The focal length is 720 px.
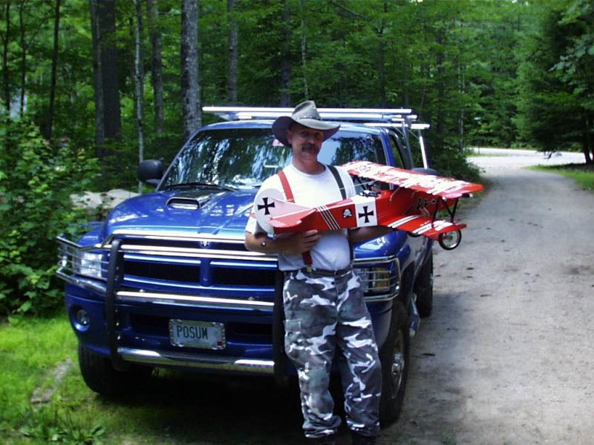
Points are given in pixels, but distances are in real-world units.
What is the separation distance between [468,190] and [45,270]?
16.7ft

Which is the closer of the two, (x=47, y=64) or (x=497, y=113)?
(x=47, y=64)

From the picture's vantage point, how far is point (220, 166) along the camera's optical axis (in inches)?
234

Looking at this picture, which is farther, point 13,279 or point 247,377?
point 13,279

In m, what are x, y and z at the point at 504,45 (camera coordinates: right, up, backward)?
(16.32, 13.92, -56.94)

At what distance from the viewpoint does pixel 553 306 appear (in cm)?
798

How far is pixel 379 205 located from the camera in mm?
3777

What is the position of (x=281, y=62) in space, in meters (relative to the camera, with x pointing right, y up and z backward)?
(-0.40, 3.99, -18.05)

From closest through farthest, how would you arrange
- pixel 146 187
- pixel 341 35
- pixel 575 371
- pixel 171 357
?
pixel 171 357 < pixel 575 371 < pixel 146 187 < pixel 341 35

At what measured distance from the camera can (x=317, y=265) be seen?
12.6 ft

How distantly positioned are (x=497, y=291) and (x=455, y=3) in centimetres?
1002

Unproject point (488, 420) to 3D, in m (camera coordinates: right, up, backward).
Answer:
(1.32, -1.37, -5.00)

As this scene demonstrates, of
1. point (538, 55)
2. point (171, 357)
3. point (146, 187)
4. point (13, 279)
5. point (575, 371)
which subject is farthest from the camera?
point (538, 55)

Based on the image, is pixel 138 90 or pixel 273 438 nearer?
pixel 273 438

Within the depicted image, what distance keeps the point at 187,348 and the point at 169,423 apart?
85cm

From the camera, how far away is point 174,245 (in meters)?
4.46

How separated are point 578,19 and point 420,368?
63.4 feet

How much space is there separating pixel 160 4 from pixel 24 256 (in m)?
9.78

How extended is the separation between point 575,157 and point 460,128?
24662 millimetres

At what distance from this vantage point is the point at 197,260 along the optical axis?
437cm

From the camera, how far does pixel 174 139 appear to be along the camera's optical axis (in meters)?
16.4

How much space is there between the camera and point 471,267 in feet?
33.5

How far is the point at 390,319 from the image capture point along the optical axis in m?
4.64
